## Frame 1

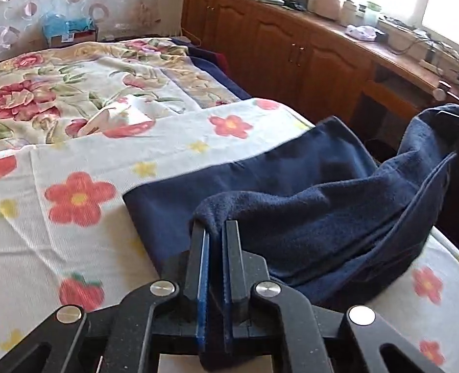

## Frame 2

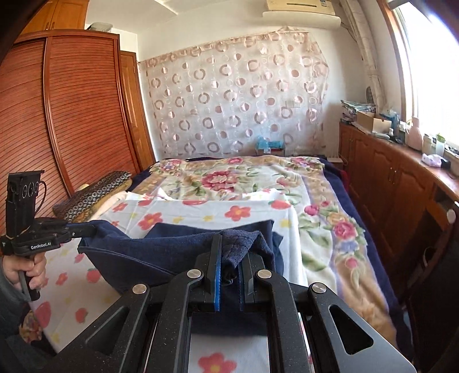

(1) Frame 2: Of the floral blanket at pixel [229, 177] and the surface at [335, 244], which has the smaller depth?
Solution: surface at [335, 244]
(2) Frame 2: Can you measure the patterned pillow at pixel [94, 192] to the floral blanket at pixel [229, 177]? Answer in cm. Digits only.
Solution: 89.8
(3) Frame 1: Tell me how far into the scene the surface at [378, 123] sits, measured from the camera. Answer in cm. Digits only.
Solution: 137.8
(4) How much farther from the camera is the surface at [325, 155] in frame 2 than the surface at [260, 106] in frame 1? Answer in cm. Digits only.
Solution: 144.2
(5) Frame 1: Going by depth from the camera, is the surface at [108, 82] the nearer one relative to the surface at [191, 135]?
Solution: No.
